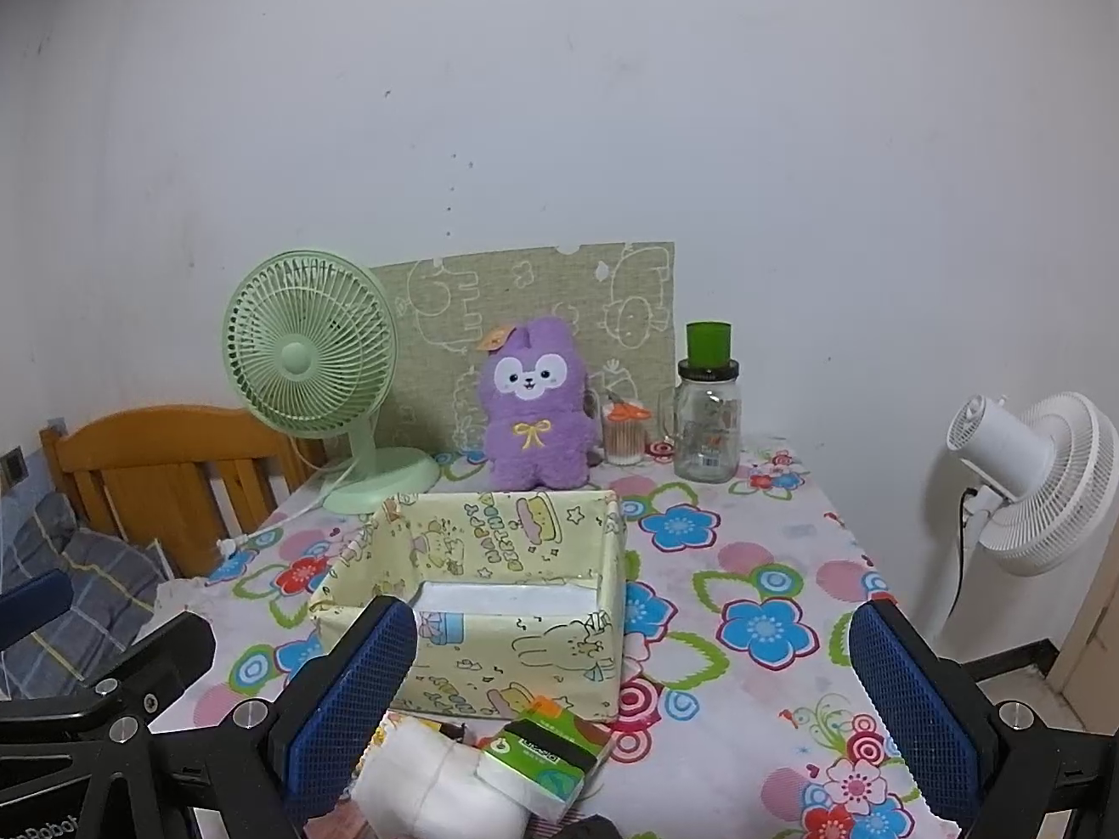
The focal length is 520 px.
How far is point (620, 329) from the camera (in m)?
0.70
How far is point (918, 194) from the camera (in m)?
0.62
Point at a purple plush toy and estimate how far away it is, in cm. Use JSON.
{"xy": [539, 436], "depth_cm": 61.1}
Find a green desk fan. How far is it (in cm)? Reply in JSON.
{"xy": [312, 347], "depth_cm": 46.4}
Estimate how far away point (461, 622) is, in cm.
27.3
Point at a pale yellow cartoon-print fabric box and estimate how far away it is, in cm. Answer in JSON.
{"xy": [482, 662], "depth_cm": 28.5}
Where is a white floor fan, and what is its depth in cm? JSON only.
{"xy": [1048, 466], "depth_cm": 56.6}
